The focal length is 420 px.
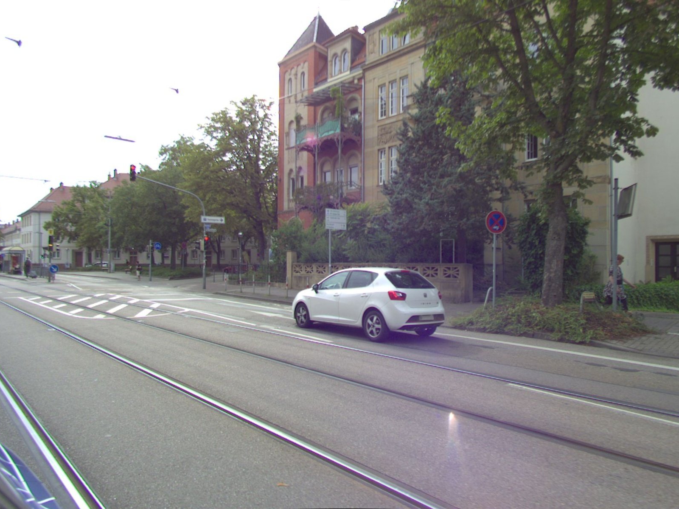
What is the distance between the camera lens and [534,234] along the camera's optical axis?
1311 cm

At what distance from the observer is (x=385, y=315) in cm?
794

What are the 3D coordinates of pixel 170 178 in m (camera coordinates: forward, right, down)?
(41.35, -16.30, -7.16)

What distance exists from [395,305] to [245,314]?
6.20m

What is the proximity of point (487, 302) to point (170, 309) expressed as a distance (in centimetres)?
970

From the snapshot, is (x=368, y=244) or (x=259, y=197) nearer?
(x=368, y=244)

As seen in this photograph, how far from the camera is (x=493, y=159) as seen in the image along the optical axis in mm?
14926

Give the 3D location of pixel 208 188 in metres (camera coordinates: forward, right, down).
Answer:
(33.43, -10.28, -5.07)

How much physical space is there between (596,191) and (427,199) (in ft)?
29.1

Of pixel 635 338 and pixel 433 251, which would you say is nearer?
pixel 635 338

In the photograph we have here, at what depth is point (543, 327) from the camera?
369 inches

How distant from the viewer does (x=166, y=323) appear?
33.7 feet

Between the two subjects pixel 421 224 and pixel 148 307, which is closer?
pixel 148 307

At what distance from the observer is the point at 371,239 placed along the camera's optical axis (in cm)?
1995

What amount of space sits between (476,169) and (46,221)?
276 ft

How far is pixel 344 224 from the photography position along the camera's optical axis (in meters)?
16.3

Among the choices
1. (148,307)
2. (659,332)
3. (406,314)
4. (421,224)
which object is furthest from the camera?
(421,224)

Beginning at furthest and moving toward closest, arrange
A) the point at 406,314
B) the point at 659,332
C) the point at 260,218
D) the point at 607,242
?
1. the point at 260,218
2. the point at 607,242
3. the point at 659,332
4. the point at 406,314

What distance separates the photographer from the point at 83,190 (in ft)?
245

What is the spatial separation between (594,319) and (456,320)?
375 centimetres

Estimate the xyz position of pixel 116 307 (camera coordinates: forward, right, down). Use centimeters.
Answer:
(1406, -729, 168)

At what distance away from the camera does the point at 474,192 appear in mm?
16460

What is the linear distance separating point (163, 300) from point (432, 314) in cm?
1329
